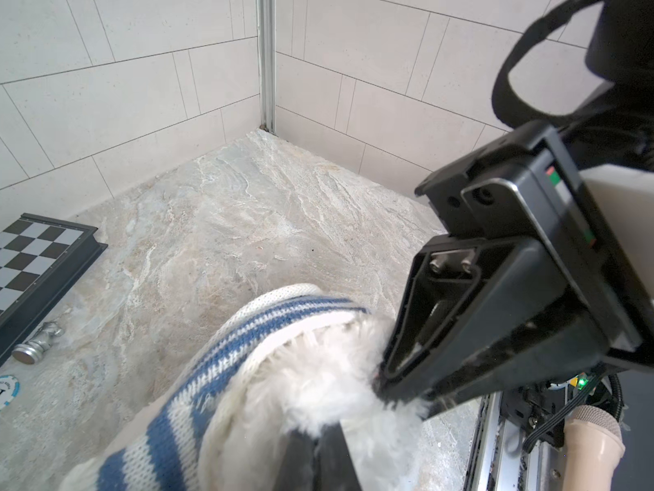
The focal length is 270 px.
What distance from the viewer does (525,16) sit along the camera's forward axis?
481mm

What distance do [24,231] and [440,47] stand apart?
775 mm

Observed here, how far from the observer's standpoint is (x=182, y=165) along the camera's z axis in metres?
0.637

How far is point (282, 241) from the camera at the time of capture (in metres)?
0.519

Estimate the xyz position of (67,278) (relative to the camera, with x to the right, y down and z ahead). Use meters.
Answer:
(-0.390, 0.045, 0.392)

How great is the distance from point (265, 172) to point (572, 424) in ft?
2.166

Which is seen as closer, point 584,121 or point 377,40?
point 584,121

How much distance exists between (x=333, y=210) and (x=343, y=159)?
0.802 ft

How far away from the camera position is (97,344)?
346 millimetres

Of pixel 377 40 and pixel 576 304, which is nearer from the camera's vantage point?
pixel 576 304

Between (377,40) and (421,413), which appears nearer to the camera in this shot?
(421,413)

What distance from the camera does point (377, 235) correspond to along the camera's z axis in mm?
566

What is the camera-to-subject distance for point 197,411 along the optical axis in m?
0.102

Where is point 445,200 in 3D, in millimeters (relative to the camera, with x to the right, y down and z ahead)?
(54, -19, 130)

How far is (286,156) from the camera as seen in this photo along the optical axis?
0.721 meters

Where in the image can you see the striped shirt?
[208,365]

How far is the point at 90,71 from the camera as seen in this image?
1.497ft

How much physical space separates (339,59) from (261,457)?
0.745m
